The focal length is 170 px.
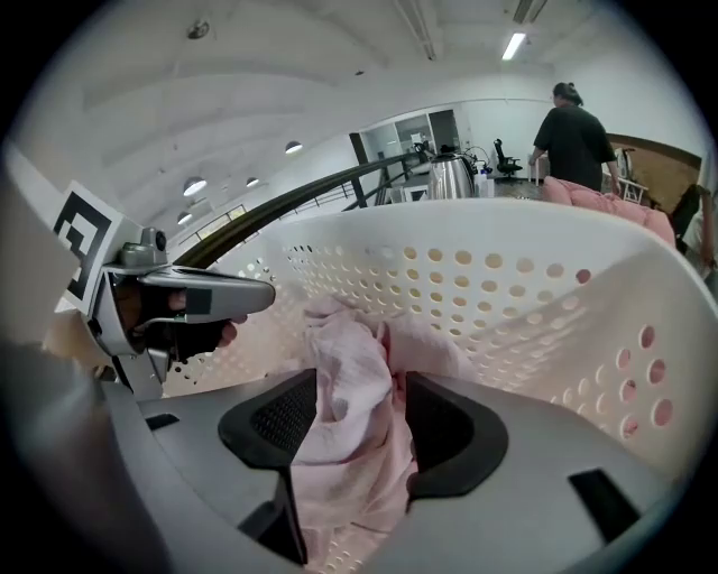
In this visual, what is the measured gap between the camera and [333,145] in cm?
465.5

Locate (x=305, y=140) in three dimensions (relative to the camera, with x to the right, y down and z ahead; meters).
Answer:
(-1.892, -5.075, 4.534)

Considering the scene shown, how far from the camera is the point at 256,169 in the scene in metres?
5.017

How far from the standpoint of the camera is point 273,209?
0.600 metres

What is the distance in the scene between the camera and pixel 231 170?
4.231 metres

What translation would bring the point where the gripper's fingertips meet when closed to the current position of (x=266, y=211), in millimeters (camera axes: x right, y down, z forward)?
(-366, -357, 475)

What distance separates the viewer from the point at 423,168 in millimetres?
1545

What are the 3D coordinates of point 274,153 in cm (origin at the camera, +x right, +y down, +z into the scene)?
(-309.9, -485.4, 467.9)

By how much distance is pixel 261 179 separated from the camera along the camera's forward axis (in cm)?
559.6

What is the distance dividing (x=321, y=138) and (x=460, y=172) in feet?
21.125

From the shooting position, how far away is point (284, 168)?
549.9 cm

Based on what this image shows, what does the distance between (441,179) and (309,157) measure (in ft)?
22.184

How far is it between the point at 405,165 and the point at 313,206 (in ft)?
17.782

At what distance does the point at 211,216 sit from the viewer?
474.6cm

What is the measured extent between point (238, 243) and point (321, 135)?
632.5cm

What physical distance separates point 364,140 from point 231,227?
6.894 m

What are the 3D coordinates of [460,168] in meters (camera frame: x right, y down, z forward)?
(0.290, -0.348, 0.387)

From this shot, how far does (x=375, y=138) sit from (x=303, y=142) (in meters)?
2.538

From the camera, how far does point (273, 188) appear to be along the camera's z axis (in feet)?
20.335
